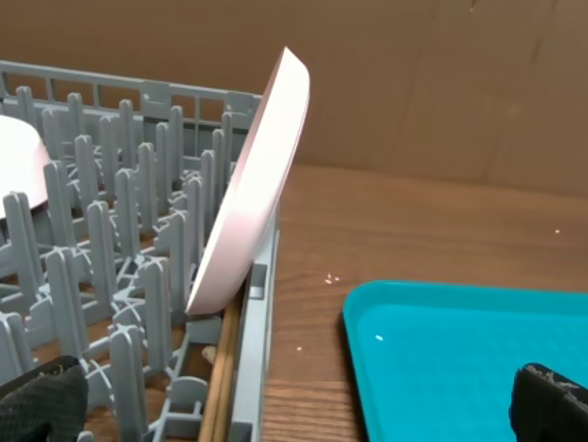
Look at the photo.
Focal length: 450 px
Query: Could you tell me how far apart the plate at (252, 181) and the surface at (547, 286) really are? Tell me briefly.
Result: Roughly 35.4 centimeters in a straight line.
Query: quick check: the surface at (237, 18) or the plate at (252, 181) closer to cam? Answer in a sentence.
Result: The plate at (252, 181) is closest.
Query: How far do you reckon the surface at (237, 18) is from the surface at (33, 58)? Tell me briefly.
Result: approx 25.8 centimeters
